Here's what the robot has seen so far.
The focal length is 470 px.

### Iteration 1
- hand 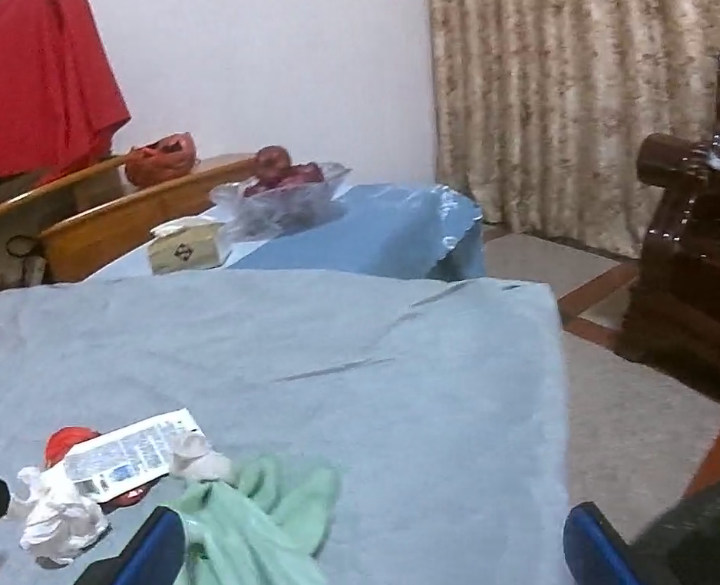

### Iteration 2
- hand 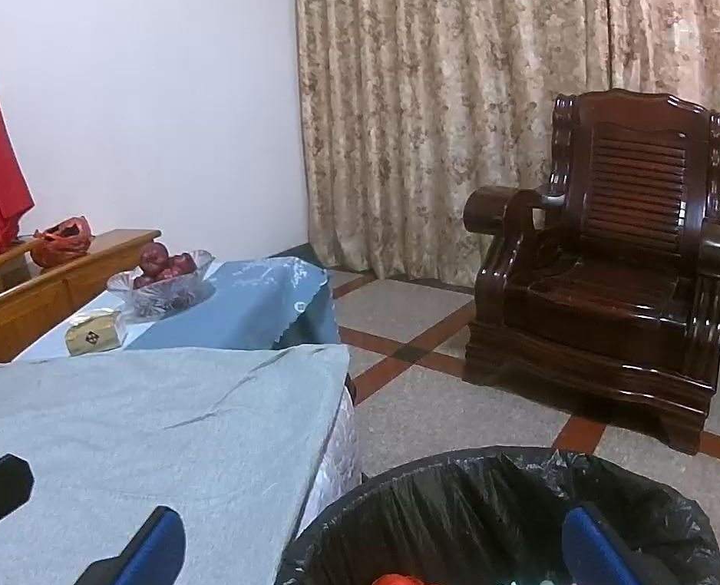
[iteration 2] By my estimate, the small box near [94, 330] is 0.827 m from the camera.
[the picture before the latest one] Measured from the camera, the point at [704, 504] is 0.180 m away.
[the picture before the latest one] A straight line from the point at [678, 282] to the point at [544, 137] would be 1.269 m long.
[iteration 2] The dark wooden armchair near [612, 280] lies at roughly 1.374 m from the camera.
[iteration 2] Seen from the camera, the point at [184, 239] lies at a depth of 2.260 m.
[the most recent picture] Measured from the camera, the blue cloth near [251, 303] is 0.997 m away.
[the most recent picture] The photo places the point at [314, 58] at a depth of 2.566 m.
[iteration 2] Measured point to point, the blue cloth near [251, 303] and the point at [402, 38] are 1.843 m apart.
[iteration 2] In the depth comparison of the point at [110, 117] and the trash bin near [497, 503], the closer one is the trash bin near [497, 503].
